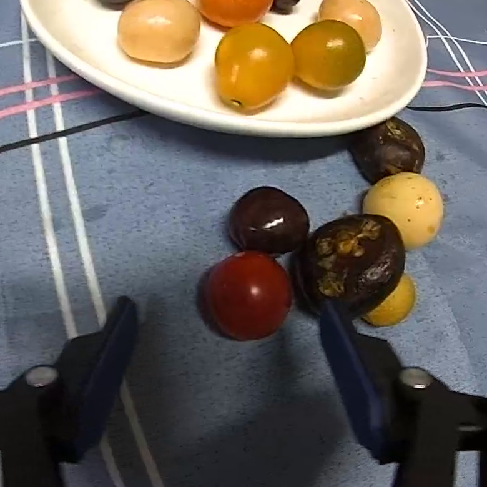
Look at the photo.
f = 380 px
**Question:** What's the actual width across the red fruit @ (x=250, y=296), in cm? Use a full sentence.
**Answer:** The estimated width of the red fruit @ (x=250, y=296) is 3.0 cm.

